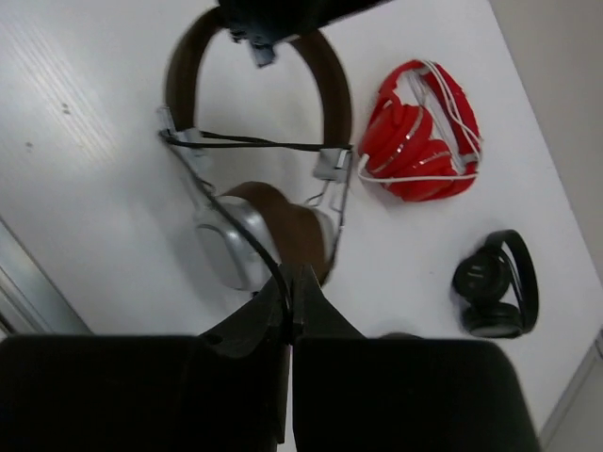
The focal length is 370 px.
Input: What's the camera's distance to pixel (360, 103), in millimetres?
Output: ~446 millimetres
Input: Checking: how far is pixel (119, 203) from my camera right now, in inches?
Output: ~12.5 inches
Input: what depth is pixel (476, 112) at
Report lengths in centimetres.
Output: ~54.9 centimetres
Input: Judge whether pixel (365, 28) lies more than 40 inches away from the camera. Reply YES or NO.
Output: NO
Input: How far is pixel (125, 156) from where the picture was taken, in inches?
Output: ~12.6 inches
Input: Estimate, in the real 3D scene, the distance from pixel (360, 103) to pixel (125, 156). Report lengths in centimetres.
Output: ~26.9 centimetres
